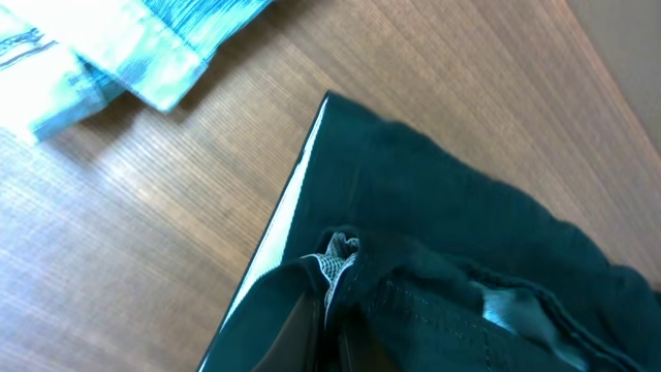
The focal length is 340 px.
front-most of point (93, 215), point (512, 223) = point (93, 215)
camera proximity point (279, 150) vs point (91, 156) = point (91, 156)
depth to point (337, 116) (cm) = 23.1
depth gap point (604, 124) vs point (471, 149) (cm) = 6.7
